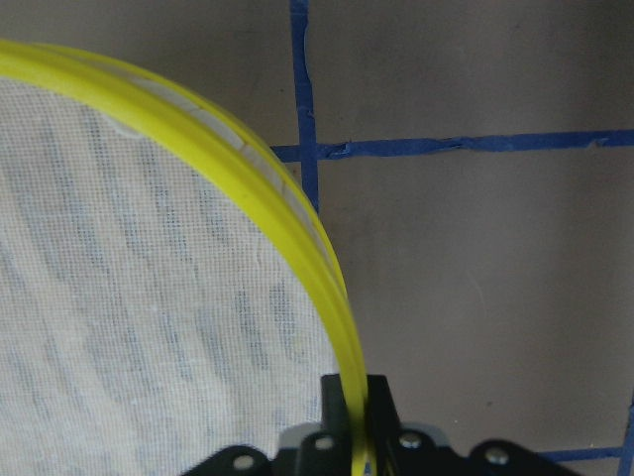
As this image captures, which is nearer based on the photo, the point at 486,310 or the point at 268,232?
the point at 268,232

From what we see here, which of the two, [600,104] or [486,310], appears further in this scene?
[486,310]

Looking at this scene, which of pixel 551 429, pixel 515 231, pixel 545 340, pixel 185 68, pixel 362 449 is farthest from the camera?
pixel 551 429

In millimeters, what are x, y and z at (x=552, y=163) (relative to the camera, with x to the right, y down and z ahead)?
(142, -45, 280)

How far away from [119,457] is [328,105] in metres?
0.210

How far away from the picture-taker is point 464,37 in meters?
0.257

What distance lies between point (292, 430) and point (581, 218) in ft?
0.811

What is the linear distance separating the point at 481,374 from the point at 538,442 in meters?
0.078

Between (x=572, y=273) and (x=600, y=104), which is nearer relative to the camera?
(x=600, y=104)

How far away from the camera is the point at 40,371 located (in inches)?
7.90

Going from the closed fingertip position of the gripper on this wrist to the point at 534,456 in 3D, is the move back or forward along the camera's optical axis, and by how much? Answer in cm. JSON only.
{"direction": "back", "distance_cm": 5.4}

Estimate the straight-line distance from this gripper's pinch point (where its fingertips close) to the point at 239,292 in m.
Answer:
0.061

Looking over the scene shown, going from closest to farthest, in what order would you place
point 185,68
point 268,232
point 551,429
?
point 268,232 → point 185,68 → point 551,429

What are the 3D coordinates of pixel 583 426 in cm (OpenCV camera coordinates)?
(19.6, 14.0, 33.9)

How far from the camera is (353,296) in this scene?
11.91 inches

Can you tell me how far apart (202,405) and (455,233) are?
18.0cm

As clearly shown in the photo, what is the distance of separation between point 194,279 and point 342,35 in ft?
0.522

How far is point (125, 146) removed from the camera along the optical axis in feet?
0.561

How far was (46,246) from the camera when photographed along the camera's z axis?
0.605 ft

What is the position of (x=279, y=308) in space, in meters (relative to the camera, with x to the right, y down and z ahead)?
(-0.015, 0.028, 0.179)

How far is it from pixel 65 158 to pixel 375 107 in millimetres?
166

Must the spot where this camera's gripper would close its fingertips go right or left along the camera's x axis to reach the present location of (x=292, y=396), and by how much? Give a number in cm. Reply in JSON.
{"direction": "left", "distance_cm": 2.3}

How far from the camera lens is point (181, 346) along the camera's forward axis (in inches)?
7.78

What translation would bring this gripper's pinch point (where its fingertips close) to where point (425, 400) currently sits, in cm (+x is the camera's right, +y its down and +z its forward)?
(6.4, 5.8, 16.8)

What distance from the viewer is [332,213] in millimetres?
285

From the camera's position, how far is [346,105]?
0.875ft

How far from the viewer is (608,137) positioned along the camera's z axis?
0.276 m
